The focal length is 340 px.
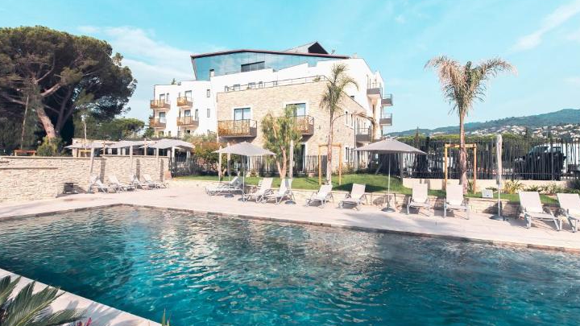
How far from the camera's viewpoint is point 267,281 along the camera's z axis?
5.48 meters

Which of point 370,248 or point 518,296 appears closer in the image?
point 518,296

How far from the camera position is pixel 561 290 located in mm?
5439

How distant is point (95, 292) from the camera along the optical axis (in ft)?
15.5

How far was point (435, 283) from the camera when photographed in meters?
5.57

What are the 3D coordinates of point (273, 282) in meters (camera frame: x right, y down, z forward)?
(-0.28, 1.93, 5.46)

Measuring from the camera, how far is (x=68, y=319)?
8.39 ft

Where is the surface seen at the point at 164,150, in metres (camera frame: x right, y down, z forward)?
(-10.35, -0.99, 27.19)

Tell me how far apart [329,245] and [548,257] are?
4223 millimetres

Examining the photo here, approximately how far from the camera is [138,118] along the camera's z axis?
5306 centimetres

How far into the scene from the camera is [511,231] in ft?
29.0

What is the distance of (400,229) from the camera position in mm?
8814

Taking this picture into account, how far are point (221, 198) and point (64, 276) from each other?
9545mm

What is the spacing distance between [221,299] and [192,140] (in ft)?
83.2

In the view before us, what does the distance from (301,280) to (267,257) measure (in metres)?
1.29

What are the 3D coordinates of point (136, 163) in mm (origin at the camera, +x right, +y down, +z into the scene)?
(-9409, 52, 20081)

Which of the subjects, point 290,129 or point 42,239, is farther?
point 290,129

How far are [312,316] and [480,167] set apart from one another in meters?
15.1

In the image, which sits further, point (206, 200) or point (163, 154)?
point (163, 154)

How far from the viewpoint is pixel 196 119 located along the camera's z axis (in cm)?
3927

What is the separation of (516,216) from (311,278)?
871cm

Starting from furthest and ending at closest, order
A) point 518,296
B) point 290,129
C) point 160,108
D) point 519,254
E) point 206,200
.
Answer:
point 160,108 > point 290,129 > point 206,200 > point 519,254 > point 518,296

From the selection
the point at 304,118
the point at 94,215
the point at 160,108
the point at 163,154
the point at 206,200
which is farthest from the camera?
the point at 160,108
